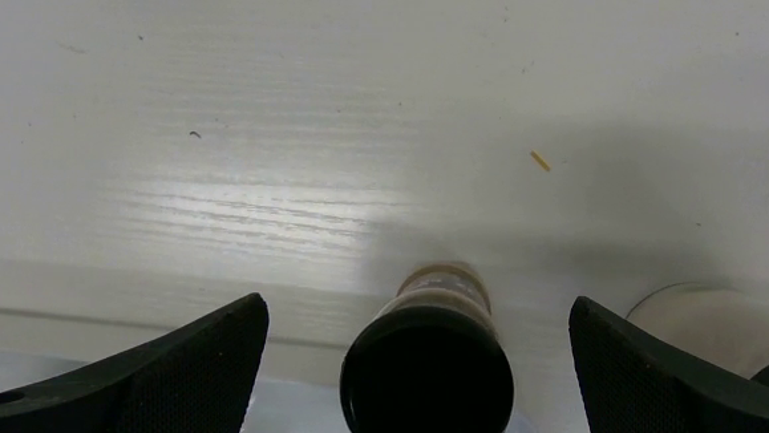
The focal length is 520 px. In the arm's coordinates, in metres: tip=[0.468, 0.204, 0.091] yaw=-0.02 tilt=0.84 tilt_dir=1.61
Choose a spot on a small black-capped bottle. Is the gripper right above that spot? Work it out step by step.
Small black-capped bottle: pixel (427, 380)
Spot straight below the gripper: (416, 307)
Offset right in the image ≈ 0.006 m
Offset up in the image ≈ -0.012 m
Image right, in the arm's axes = (cos(yaw), sin(yaw)) = (cos(-0.02), sin(-0.02)) = (1.000, -0.020)
Image up, in the arm's axes = (-sin(yaw), cos(yaw)) = (0.020, 1.000)
Move = offset right * image right + offset up * image up = 0.006 * (1.000, -0.020) + (-0.012) * (0.020, 1.000) = (0.006, -0.012) m
Goal = tip + move = (0.468, 0.204) + (0.006, -0.012) = (0.474, 0.192) m
Distance to move = sqrt(0.006^2 + (-0.012)^2) = 0.013 m
Lined up (within 0.02 m)? 0.013 < 0.02, so yes
